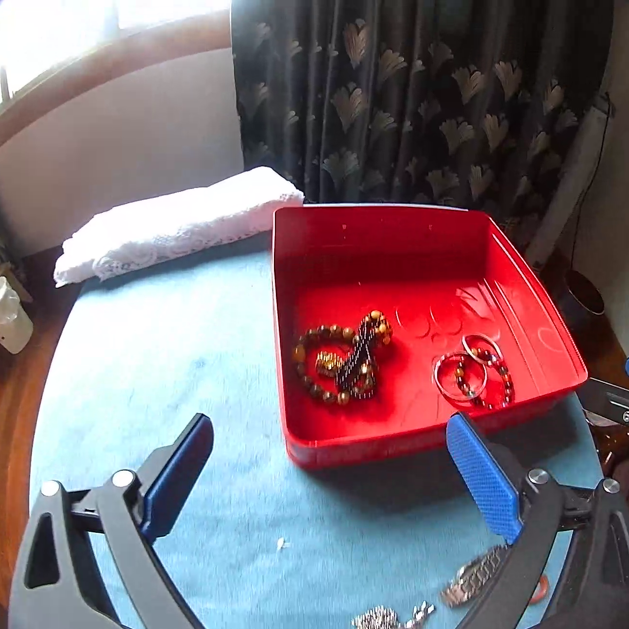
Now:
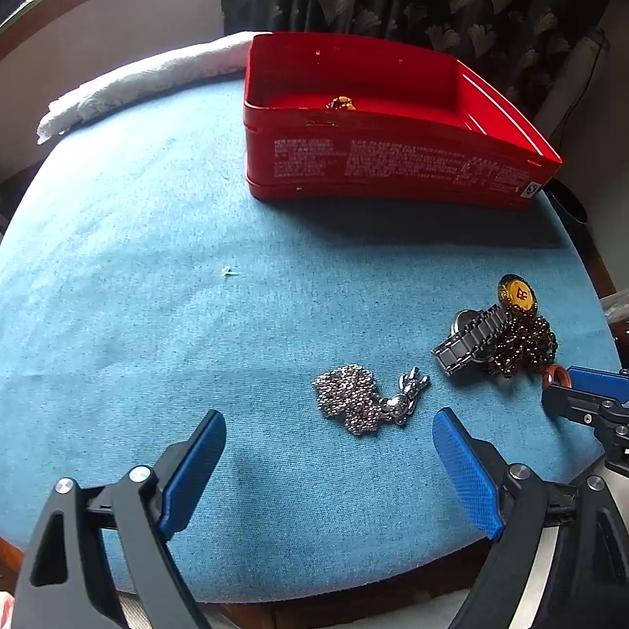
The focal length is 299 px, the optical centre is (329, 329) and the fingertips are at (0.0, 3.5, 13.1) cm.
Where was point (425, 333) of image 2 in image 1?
[437, 578]
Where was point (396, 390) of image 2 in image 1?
[410, 617]
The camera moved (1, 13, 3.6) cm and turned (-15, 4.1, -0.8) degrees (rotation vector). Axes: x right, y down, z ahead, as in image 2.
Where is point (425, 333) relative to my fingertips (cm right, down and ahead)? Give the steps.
Same point in image 1: (437, 578)
Lens distortion: too large to triangulate
Estimated depth ≈ 15.6 cm
Right of the camera ≈ 5.2 cm
Down from the camera ≈ 0.2 cm
From the fingertips = (right, down, depth) - fingertips = (5.2, 0.2, 15.6) - (0.0, 3.5, 13.1) = (5.2, -3.3, 2.5) cm
Between the fingers? no
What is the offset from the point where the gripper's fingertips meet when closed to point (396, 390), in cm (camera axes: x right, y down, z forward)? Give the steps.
Same point in image 1: (410, 617)
Lens distortion: too large to triangulate
Estimated depth ≈ 14.2 cm
Right of the camera ≈ 3.3 cm
Down from the camera ≈ 3.0 cm
From the fingertips = (right, down, depth) - fingertips = (3.3, 3.0, 14.2) - (0.0, 3.5, 13.1) = (3.3, -0.5, 1.1) cm
Between the fingers? maybe
